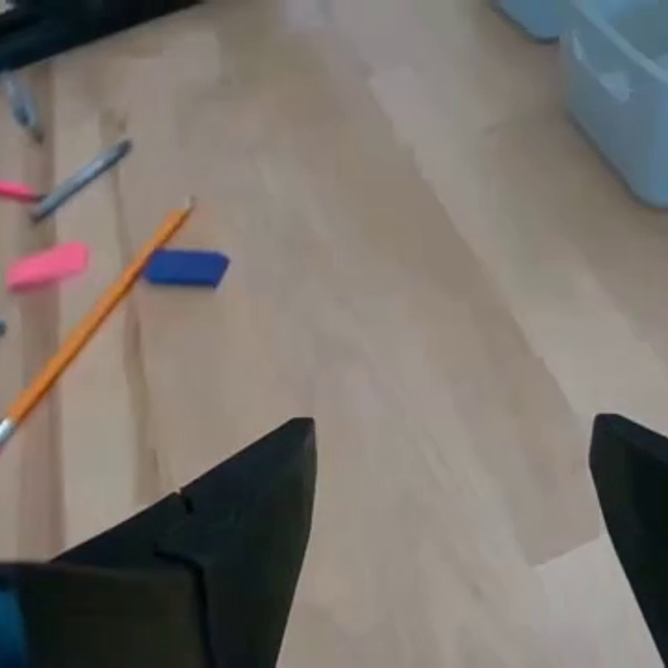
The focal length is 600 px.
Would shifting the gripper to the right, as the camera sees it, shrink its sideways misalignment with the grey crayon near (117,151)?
no

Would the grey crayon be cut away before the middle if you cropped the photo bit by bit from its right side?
no

